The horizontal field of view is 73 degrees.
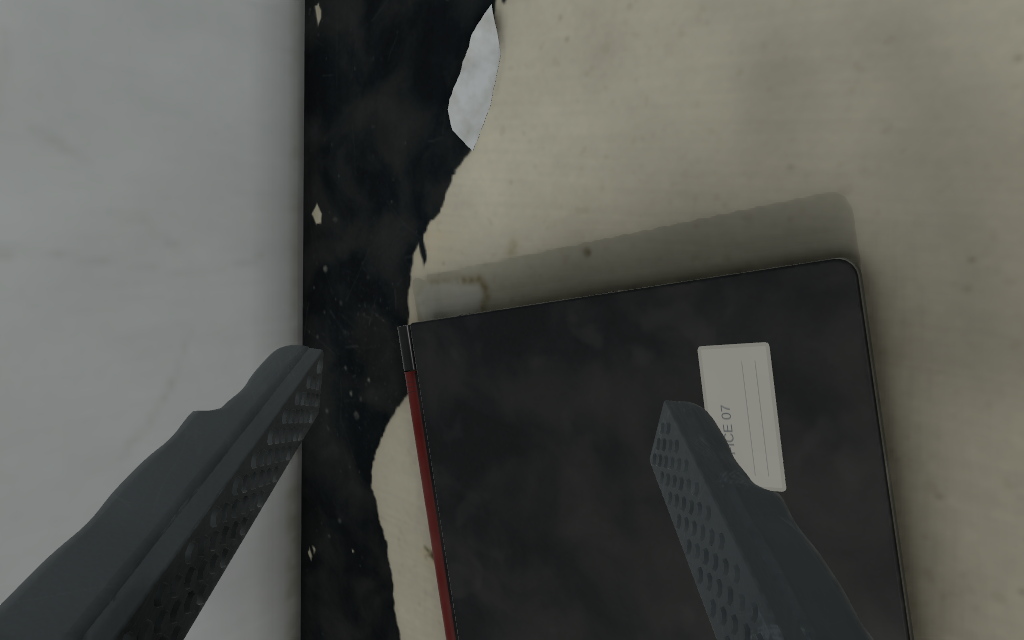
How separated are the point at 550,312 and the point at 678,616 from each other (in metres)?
0.16

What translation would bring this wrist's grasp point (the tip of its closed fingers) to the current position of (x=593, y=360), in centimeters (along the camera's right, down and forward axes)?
(4.5, -0.1, 17.1)

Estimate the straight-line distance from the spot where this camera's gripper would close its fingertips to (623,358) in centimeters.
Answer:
17.1

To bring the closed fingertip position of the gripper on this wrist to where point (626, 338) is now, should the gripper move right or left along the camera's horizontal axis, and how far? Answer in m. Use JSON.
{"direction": "right", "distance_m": 0.059}

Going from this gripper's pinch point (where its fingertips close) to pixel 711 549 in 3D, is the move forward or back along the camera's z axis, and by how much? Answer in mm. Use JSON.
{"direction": "back", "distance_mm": 44}

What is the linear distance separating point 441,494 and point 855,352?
24.2cm

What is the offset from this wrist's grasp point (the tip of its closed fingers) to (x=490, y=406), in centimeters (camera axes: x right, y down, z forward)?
(-0.7, 2.7, 21.3)

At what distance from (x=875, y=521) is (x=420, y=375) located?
245mm

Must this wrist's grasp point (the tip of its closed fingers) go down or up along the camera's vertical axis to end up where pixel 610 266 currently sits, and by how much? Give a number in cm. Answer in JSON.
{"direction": "up", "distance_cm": 4.8}

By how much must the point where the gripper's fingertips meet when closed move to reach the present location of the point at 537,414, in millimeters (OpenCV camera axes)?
(18, 29, 194)

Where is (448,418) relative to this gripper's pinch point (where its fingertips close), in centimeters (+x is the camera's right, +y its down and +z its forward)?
(-3.2, 3.6, 23.3)

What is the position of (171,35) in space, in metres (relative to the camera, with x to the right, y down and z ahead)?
(-0.203, -0.170, 0.414)

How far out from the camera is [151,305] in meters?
0.43

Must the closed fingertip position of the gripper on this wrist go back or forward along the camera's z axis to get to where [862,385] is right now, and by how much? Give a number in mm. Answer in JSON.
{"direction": "forward", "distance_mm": 100}

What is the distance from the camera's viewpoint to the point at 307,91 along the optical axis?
19.08 inches

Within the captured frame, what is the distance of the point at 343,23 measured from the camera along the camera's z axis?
1.496 ft

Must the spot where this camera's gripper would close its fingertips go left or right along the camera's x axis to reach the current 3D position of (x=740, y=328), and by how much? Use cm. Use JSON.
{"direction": "right", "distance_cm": 10.2}

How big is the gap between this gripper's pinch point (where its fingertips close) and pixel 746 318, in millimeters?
163

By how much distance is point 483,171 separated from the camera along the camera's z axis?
0.40m

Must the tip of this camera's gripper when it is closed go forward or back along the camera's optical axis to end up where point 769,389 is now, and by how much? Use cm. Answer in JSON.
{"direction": "forward", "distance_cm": 12.1}
